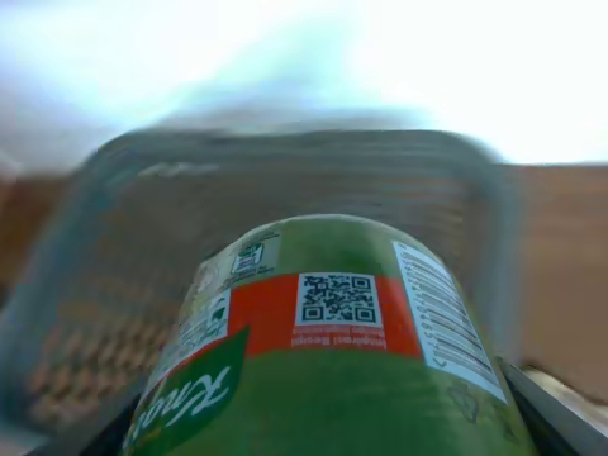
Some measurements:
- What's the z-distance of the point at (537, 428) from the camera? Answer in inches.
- 2.4 inches.
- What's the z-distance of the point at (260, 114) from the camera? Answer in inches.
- 23.7 inches.
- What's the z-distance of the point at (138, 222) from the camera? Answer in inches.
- 19.8 inches.
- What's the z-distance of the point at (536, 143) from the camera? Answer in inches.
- 20.6 inches.
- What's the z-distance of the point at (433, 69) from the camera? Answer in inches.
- 17.8 inches.
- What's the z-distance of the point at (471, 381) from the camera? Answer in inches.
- 2.3 inches.
